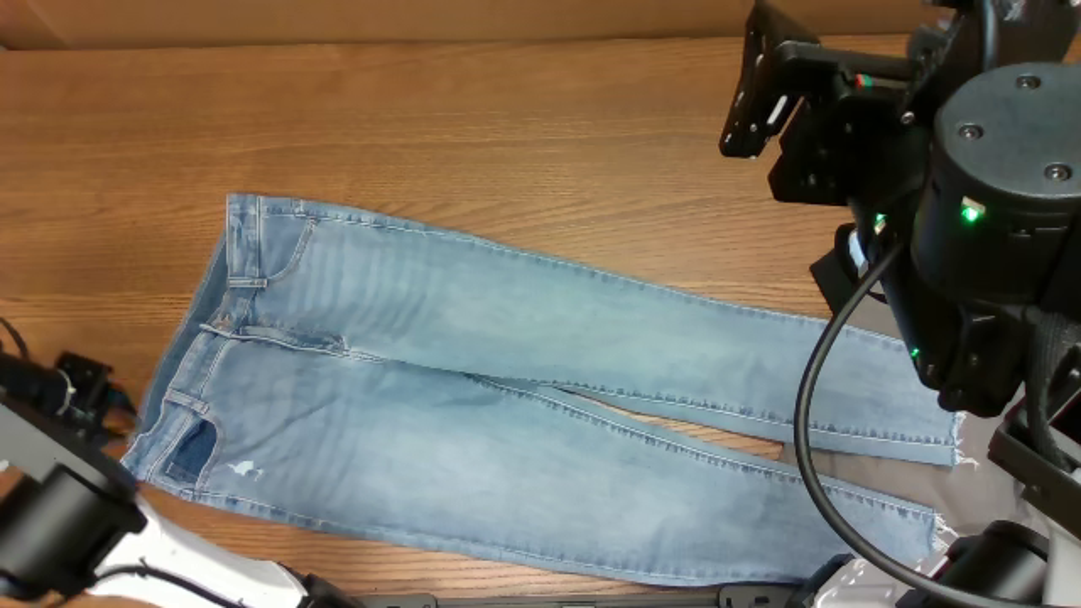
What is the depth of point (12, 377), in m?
0.692
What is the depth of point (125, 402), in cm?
81.9
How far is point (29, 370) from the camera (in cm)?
71.4
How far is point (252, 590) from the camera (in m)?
0.622
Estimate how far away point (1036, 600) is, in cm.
43.7
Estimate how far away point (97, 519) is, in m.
0.498
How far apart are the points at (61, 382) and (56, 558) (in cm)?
31.7
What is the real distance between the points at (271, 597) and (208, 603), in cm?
5.8
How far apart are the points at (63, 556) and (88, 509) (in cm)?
3.4
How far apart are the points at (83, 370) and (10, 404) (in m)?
0.336
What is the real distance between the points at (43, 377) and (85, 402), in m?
0.053
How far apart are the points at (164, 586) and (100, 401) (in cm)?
31.6
